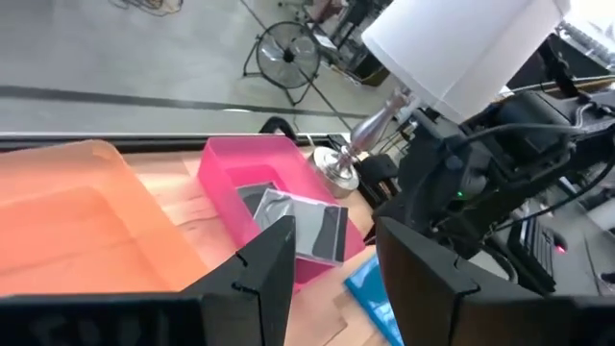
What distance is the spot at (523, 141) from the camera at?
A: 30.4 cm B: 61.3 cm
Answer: A
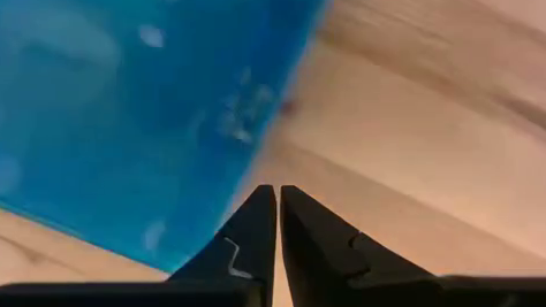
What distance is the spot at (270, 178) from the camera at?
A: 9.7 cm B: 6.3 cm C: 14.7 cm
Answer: C
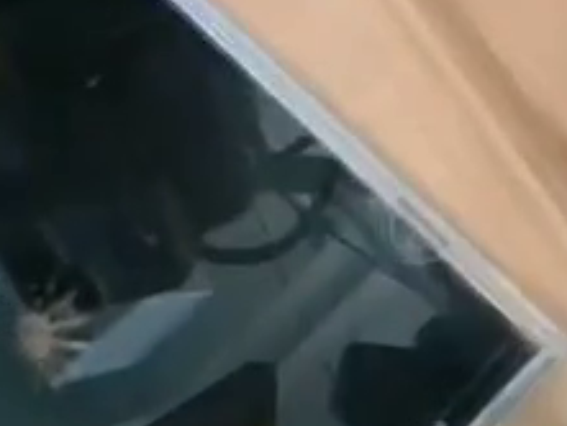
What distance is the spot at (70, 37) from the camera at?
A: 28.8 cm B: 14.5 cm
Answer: B
